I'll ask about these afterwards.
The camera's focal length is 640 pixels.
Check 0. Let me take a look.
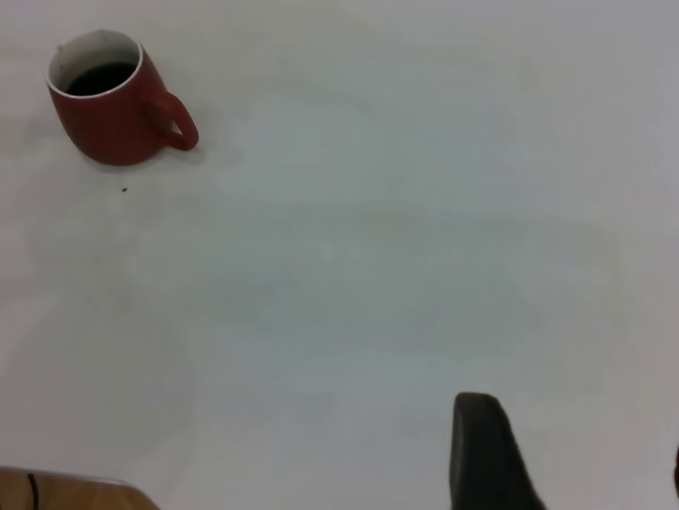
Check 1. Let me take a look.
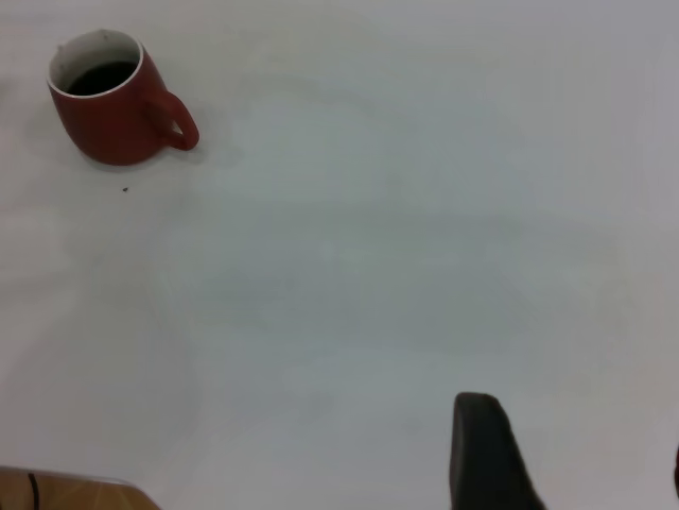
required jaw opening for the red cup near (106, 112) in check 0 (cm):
8.1
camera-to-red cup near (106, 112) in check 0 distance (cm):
46.6
